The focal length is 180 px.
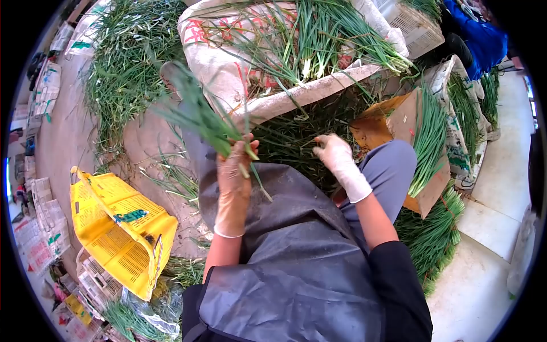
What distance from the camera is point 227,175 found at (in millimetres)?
319

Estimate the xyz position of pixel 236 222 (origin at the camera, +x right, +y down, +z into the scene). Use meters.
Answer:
(-0.081, 0.101, 0.342)

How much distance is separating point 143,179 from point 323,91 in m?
0.99

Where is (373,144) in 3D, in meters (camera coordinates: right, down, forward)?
(0.426, -0.127, 0.673)

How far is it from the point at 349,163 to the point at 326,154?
0.06 metres

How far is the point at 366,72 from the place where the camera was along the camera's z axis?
1.314 feet

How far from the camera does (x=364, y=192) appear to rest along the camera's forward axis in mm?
341

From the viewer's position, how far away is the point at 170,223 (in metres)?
0.74

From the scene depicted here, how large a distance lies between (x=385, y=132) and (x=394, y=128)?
0.06 m

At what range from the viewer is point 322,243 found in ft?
0.99

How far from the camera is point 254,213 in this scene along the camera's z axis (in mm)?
447

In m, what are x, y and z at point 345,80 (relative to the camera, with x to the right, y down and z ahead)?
(0.192, -0.257, 0.406)

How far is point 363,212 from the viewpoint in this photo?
14.28 inches

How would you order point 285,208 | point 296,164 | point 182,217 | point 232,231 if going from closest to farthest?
point 232,231 → point 285,208 → point 296,164 → point 182,217

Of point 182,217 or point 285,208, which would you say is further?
point 182,217

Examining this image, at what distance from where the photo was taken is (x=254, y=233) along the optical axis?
40.1cm

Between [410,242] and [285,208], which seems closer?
[285,208]

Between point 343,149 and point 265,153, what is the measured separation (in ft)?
0.89

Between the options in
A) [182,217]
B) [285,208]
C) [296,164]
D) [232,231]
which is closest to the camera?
[232,231]

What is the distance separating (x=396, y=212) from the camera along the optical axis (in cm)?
39.8

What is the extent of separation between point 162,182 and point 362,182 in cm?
90.9

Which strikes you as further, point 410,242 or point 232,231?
point 410,242

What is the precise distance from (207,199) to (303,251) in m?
0.28
